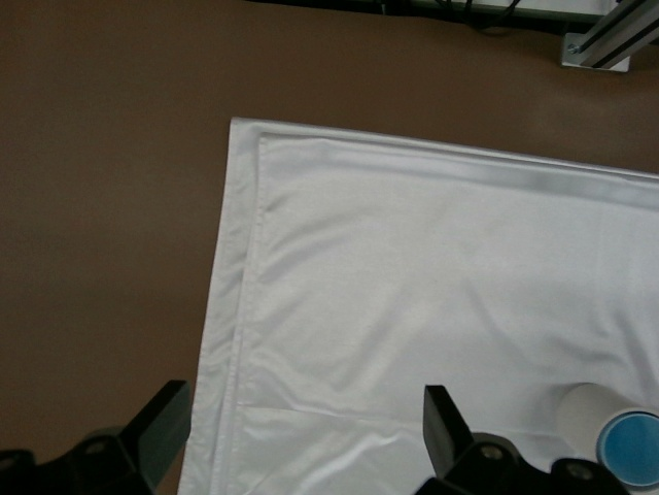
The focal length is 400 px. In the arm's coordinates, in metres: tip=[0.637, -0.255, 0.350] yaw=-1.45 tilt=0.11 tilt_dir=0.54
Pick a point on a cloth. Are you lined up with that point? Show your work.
Cloth: pixel (387, 265)
Going straight down, the gripper lands at: (337, 302)
Error right in the picture: about 0.065 m
Error up in the picture: about 0.046 m
Picture right, in the arm's axes = (cos(yaw), sin(yaw)) = (cos(-1.45), sin(-1.45)) = (0.121, -0.993)
Picture up, in the arm's axes = (-sin(yaw), cos(yaw)) = (0.993, 0.121)
Move = error right * picture right + error up * picture up = 0.065 * (0.121, -0.993) + 0.046 * (0.993, 0.121) = (0.054, -0.059) m
Goal = tip + move = (0.637, -0.255) + (0.054, -0.059) = (0.691, -0.314) m
Length of the move = sqrt(0.054^2 + (-0.059)^2) = 0.080 m
Lined up (within 0.02 m)? 0.080 >= 0.02, so no
